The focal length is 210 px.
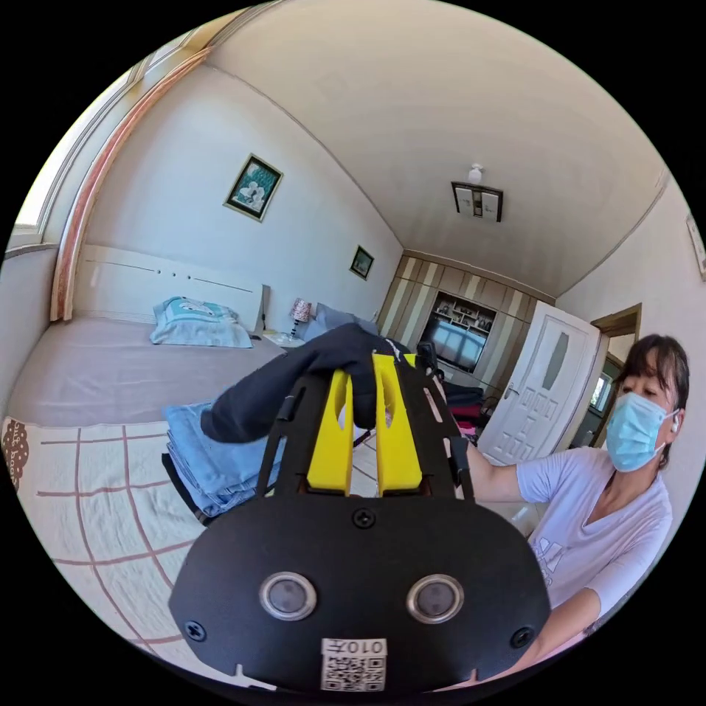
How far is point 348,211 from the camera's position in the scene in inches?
119.95

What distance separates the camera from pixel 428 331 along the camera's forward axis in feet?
15.42

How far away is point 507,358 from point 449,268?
2.35 m

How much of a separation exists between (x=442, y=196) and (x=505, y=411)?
298.3 centimetres

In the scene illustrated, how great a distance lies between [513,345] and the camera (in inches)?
137.92

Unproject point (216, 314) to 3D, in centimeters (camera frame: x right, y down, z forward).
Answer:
(-131.9, -37.7, 173.0)

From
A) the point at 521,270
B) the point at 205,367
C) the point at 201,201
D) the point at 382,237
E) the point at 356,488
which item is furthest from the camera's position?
the point at 382,237

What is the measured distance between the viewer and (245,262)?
2294 mm

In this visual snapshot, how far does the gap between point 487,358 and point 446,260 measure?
2408 mm

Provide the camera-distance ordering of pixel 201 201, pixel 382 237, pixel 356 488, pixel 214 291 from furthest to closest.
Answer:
1. pixel 382 237
2. pixel 214 291
3. pixel 201 201
4. pixel 356 488

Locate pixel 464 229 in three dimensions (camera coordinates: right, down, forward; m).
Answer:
(1.853, -2.078, 2.805)

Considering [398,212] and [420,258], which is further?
[420,258]

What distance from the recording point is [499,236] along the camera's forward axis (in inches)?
97.40

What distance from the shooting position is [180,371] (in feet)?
3.25

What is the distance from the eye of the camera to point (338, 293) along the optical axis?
149.93 inches

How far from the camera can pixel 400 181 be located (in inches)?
90.52

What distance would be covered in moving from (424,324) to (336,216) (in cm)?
300.9

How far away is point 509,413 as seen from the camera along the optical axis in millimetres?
2028

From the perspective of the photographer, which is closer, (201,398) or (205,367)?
(201,398)

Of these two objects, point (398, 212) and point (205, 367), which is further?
point (398, 212)

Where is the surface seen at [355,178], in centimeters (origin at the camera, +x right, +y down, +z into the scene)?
(3.4, -274.7, 259.0)

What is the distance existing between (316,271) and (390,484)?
11.437ft

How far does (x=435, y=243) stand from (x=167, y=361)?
4.63 m
